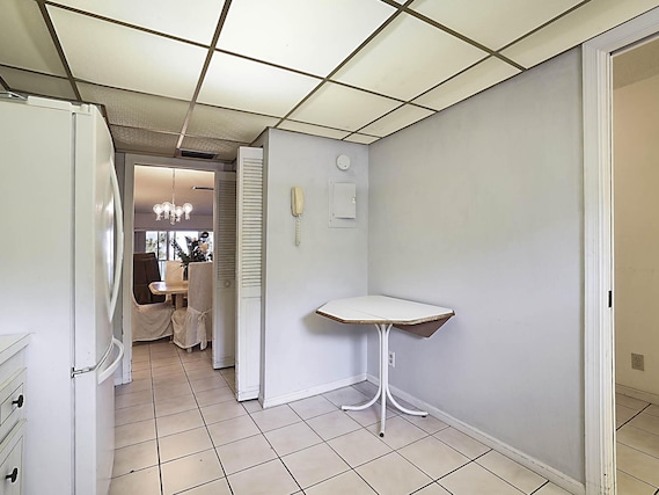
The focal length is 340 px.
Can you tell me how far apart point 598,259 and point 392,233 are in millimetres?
1496

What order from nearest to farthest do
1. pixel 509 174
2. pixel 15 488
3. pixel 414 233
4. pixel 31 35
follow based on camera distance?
pixel 15 488, pixel 31 35, pixel 509 174, pixel 414 233

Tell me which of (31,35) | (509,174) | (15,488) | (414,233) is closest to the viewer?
(15,488)

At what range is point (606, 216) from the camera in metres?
1.54

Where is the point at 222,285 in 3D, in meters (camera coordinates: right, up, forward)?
(-1.14, -0.41, 3.65)

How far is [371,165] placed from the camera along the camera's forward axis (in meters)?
3.12

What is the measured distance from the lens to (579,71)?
1.61 metres

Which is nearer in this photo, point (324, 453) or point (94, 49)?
point (94, 49)

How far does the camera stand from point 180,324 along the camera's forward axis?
173 inches

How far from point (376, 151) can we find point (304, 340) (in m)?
1.77

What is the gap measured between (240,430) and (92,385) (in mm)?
1290

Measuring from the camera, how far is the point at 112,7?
1.29 meters

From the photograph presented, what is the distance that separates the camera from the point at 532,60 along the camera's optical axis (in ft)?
5.62

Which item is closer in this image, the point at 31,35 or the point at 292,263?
the point at 31,35

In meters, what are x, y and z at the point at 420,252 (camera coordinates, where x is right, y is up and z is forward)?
(0.70, -0.04, 2.56)

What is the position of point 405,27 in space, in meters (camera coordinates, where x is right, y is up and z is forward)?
(0.32, 0.93, 1.42)

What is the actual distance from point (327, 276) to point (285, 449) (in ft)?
4.35

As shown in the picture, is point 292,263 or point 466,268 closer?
point 466,268

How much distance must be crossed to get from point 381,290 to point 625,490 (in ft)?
6.08

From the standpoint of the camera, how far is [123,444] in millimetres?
2151

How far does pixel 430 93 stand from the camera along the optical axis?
81.2 inches

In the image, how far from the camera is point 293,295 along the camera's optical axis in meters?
2.79

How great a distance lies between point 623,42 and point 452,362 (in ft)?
6.35
